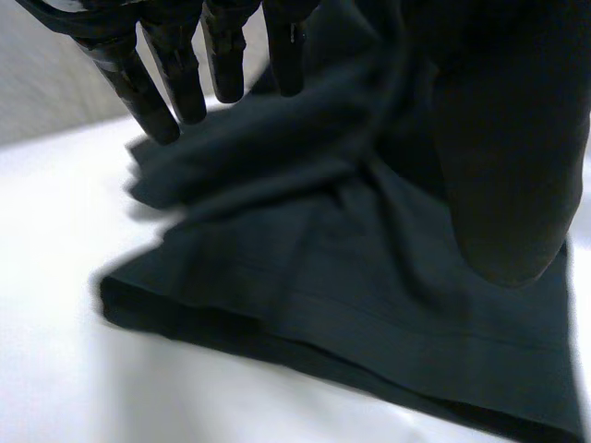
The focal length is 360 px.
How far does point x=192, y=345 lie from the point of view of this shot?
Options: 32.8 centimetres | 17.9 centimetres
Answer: 32.8 centimetres
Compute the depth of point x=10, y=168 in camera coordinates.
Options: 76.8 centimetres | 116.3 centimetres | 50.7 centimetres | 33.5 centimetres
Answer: 50.7 centimetres
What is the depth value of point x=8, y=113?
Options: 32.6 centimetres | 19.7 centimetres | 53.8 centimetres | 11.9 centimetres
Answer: 53.8 centimetres
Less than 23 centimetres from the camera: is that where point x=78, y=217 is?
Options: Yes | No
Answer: No
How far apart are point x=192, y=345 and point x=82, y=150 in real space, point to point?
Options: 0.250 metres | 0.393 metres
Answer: 0.393 metres
